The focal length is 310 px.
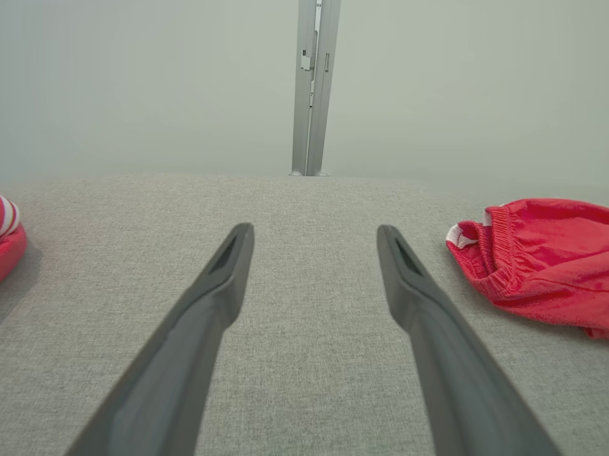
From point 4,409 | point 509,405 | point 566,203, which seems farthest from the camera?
point 566,203

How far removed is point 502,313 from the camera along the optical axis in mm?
240

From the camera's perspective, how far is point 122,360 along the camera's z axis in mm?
192

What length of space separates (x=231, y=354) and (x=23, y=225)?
265 mm

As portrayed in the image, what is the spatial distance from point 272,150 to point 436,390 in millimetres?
686

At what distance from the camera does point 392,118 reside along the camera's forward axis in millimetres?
688

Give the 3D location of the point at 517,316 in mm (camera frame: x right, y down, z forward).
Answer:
(165, 69, 239)

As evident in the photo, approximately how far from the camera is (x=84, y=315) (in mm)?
216

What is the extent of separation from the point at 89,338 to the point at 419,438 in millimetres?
211

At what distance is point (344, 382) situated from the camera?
19.2 centimetres

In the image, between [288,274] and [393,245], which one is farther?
[288,274]

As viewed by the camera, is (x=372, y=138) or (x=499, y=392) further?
(x=372, y=138)

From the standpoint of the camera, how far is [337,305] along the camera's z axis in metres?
0.236

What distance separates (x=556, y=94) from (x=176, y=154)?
34.57 inches

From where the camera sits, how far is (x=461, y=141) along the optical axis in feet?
2.404

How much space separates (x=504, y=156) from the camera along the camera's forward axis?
76.3cm

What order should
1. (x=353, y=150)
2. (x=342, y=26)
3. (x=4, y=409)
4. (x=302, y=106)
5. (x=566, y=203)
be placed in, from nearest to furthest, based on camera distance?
(x=4, y=409) < (x=566, y=203) < (x=342, y=26) < (x=302, y=106) < (x=353, y=150)

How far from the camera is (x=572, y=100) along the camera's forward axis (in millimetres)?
692

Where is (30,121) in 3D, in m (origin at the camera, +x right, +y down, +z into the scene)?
(-0.571, -0.223, 0.618)

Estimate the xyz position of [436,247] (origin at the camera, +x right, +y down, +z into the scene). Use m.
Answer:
(0.129, 0.019, 0.304)

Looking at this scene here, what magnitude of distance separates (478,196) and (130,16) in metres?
0.658

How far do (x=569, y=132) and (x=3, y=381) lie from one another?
1.055 metres

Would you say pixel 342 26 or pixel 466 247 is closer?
pixel 466 247
